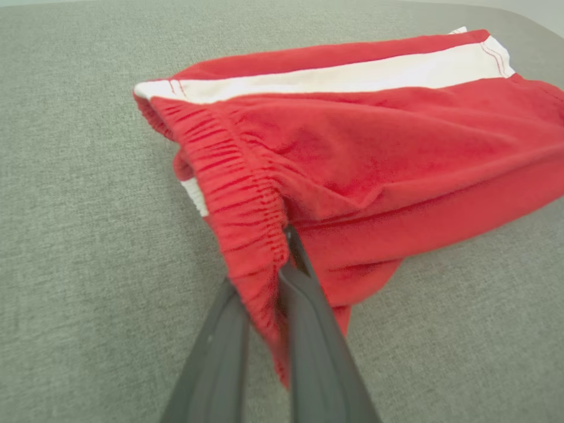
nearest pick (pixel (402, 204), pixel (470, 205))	pixel (402, 204)
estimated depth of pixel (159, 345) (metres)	0.106
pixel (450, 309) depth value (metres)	0.141
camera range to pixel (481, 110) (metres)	0.201
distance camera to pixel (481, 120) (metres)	0.184
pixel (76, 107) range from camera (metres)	0.153
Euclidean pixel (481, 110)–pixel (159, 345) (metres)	0.239
